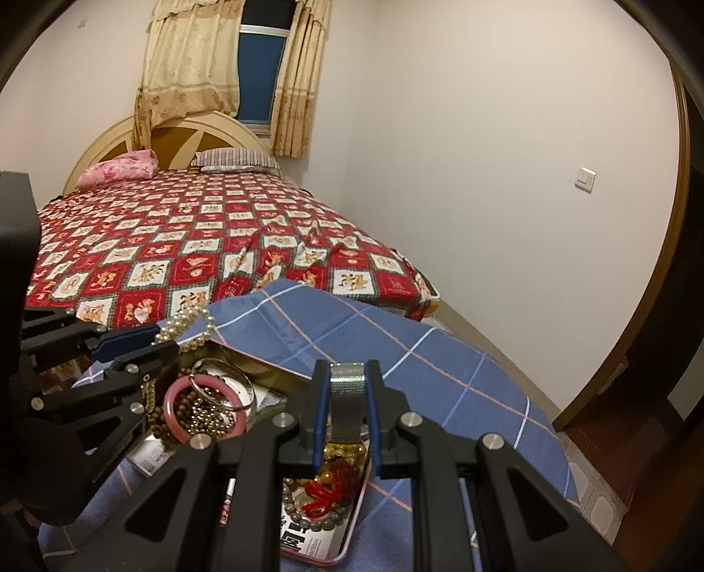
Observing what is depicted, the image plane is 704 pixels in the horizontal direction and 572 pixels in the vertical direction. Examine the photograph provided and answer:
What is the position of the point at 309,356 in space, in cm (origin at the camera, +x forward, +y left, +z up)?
(32.2, 4.2, -6.9)

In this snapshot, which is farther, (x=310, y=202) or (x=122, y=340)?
(x=310, y=202)

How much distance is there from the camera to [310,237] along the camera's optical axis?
1.991 ft

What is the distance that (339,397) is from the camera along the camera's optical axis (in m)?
0.112

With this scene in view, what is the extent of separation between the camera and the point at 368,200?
2.129 meters

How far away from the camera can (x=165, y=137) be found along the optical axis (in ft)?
4.797

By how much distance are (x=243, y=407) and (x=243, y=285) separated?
249mm

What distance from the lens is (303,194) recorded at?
4.219 feet

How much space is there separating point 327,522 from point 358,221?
2.312 meters

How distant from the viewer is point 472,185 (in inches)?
49.28

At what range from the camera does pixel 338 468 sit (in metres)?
0.174

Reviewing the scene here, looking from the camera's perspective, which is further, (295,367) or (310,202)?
(310,202)

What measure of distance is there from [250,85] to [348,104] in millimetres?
919

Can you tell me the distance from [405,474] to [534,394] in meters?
1.431

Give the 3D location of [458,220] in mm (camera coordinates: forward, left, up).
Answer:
(1385, -654, 450)

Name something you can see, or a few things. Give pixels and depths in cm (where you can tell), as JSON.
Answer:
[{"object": "silver watch", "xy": [348, 392], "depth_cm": 11.2}, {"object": "thin silver bangle", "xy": [220, 387]}, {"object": "pink bangle", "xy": [194, 409]}]

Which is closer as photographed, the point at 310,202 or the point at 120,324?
the point at 120,324

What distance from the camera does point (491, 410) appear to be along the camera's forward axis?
27.7 cm
